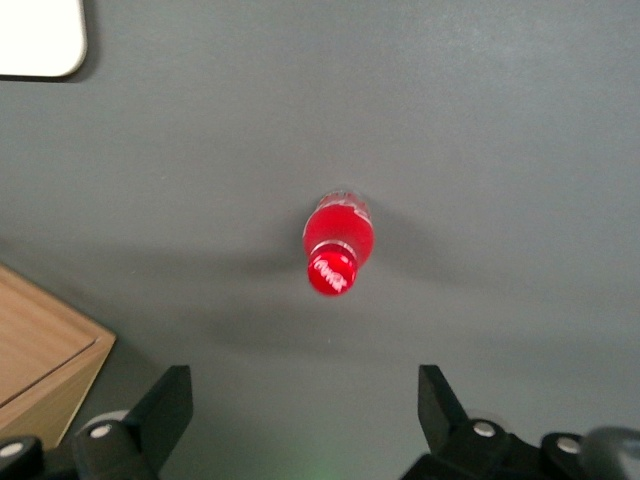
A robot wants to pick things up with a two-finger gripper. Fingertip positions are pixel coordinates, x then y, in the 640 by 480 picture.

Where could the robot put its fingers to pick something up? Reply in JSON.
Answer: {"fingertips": [[297, 239], [375, 253]]}

